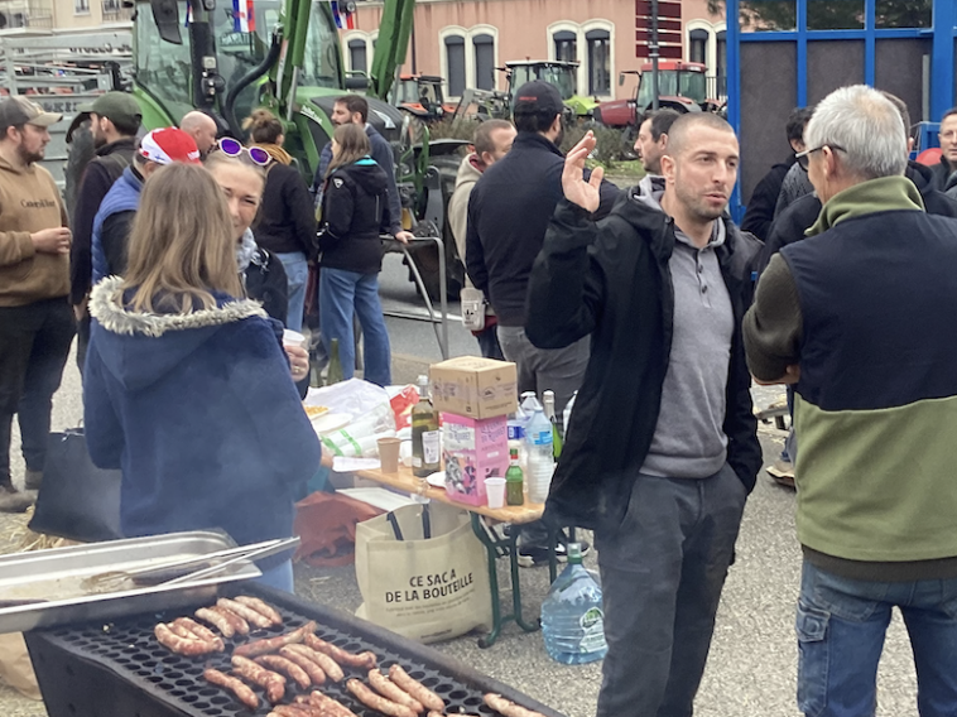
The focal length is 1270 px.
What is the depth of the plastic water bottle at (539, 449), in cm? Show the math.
Edges: (539, 406), (540, 503)
Real size ~ 36.5 cm
Size in the image = sqrt((540 - 539)**2 + (503 - 406)**2) = 97 px
Depth = focal length * real size / size in the image = 1270 * 36.5 / 97 = 477.9 cm
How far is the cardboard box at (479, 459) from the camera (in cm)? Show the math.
Edges: (475, 418), (475, 506)
Real size ~ 32.3 cm
Size in the image = 506 - 418 = 88 px
Depth = focal length * real size / size in the image = 1270 * 32.3 / 88 = 466.1 cm
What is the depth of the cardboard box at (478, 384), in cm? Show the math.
Edges: (429, 384), (517, 384)
Real size ~ 32.4 cm
Size in the image = 517 - 429 = 88 px
Depth = focal length * real size / size in the image = 1270 * 32.4 / 88 = 467.6 cm
